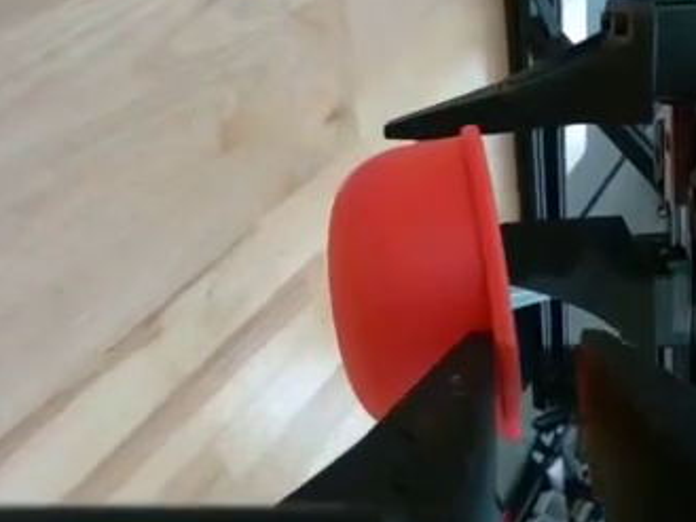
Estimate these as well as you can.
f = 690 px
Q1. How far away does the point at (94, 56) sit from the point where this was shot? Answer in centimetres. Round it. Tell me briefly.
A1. Roughly 29 cm from the viewpoint.

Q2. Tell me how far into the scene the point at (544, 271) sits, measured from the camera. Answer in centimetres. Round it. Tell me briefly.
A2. I'd say 19 cm.

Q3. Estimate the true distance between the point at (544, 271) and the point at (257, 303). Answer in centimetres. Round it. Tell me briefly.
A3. About 24 cm, straight-line.

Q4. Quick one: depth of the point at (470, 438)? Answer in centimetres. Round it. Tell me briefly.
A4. Looks like 7 cm.

